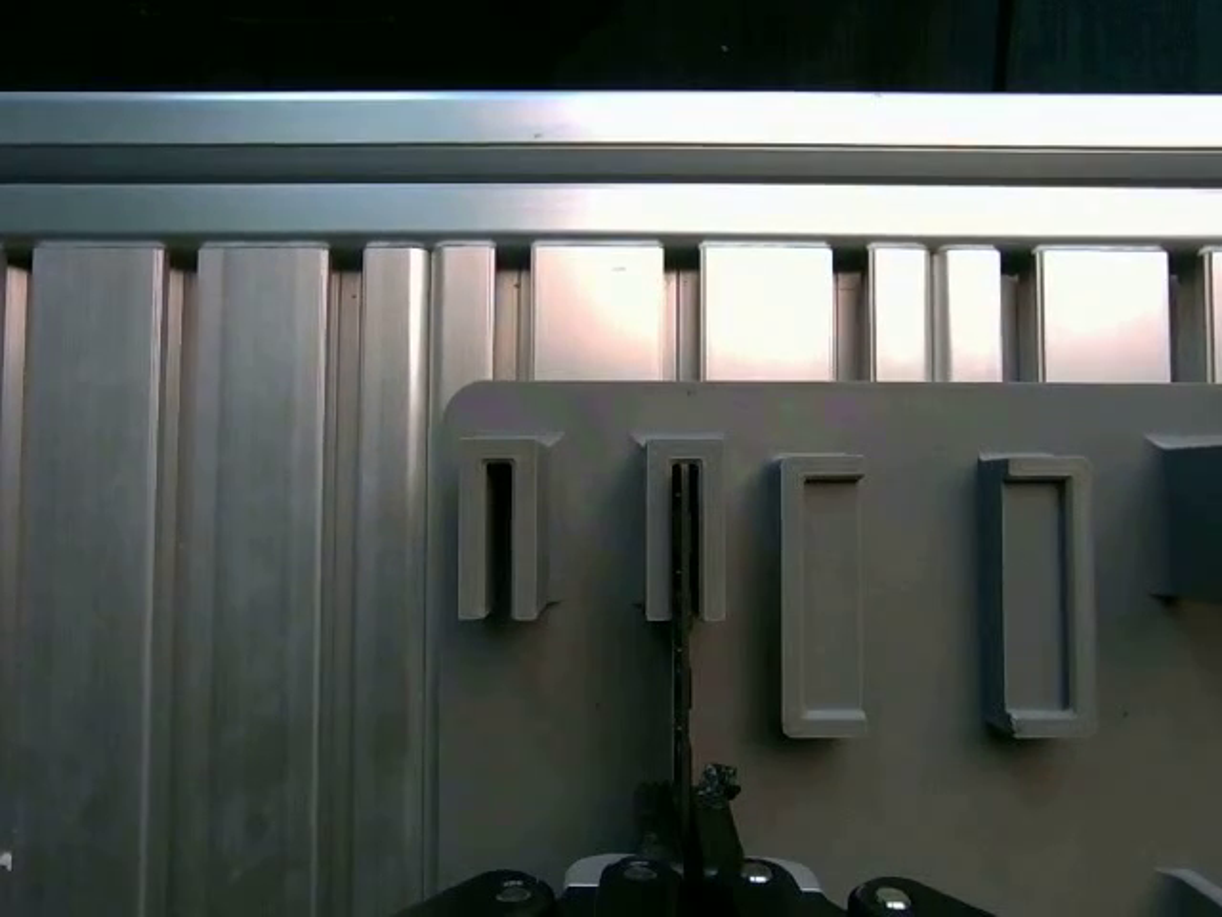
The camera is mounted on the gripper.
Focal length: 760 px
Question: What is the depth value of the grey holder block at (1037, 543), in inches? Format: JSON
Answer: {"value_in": 6.3}

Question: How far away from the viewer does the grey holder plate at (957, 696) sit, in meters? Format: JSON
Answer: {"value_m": 0.167}

